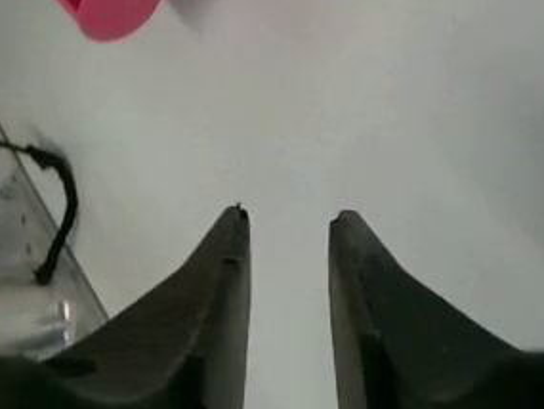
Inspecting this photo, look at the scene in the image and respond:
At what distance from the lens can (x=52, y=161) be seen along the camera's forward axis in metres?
0.560

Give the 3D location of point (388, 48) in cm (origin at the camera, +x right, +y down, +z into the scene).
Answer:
(5.6, -7.5, 35.3)

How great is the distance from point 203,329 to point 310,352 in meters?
0.327

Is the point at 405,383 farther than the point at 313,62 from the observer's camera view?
No

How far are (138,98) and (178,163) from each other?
58 millimetres

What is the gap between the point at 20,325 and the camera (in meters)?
0.540

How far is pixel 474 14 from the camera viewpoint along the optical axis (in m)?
0.319

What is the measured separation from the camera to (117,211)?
0.524 metres

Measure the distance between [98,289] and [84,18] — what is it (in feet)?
0.788

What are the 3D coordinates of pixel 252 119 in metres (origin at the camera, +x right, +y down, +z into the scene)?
(-0.011, -0.048, 0.422)

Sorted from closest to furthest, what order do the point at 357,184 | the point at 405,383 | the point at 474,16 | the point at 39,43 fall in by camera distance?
the point at 405,383, the point at 474,16, the point at 357,184, the point at 39,43

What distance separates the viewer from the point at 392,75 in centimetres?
35.3

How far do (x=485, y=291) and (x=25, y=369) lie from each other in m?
0.310

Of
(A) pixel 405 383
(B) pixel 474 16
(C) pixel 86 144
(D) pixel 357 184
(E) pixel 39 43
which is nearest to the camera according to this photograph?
(A) pixel 405 383

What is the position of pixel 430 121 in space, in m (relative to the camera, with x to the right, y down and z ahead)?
(0.073, -0.038, 0.341)

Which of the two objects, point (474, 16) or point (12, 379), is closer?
point (12, 379)

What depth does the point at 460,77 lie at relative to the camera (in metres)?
0.327

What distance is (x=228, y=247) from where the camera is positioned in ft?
0.399

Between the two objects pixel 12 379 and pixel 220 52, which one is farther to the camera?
pixel 220 52

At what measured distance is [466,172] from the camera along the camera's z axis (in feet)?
1.086

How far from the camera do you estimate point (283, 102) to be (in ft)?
1.329

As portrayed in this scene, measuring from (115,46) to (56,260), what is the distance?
0.162 m

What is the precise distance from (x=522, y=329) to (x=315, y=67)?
162mm
